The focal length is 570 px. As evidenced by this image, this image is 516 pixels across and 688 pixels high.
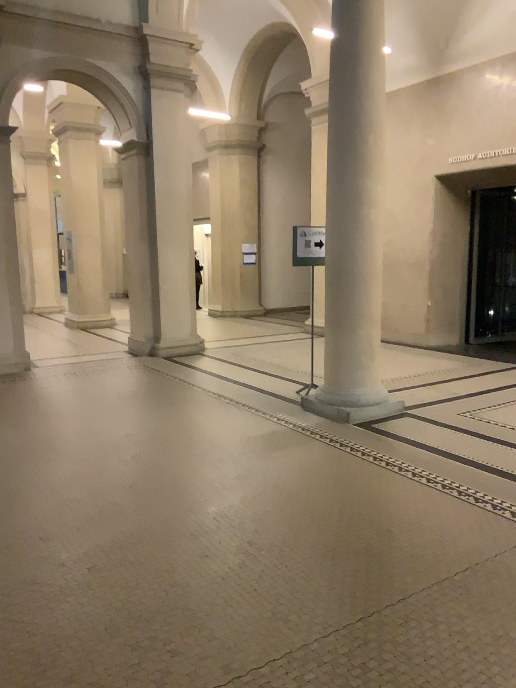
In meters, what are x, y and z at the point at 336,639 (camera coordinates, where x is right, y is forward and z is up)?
(0.31, 2.27, -1.21)

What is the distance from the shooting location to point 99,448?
4.40 m

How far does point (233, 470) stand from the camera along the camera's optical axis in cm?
401

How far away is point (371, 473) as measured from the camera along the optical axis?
155 inches

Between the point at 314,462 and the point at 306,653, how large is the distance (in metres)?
2.00

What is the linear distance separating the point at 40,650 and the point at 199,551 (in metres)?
0.90

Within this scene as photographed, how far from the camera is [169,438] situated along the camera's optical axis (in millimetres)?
4656

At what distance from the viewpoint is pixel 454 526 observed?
3.16 m

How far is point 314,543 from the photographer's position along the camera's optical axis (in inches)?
118

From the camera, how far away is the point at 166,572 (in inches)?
108

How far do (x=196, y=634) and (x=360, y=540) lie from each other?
1.07 meters

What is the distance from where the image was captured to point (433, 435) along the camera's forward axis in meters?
4.70

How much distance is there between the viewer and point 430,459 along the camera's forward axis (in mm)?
4184

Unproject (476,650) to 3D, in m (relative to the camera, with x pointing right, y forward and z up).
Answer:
(0.85, 2.21, -1.21)

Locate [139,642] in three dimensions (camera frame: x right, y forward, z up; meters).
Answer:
(-0.46, 2.26, -1.21)

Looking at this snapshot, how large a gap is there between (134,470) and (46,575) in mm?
1296
